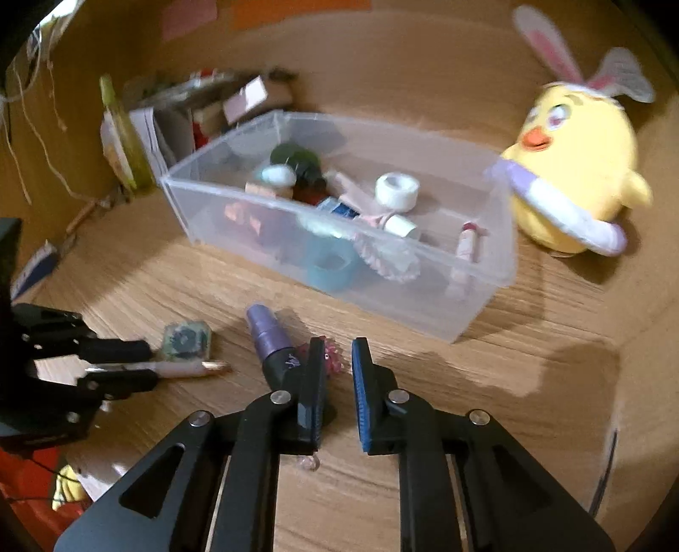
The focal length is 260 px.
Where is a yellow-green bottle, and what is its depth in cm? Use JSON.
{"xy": [140, 179], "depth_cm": 30.6}
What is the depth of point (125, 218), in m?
0.29
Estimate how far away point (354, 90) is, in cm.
28.1
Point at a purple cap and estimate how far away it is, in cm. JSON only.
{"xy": [270, 338], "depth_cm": 14.7}
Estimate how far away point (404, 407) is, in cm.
7.1
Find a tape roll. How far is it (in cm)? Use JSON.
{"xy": [397, 190], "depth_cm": 22.6}
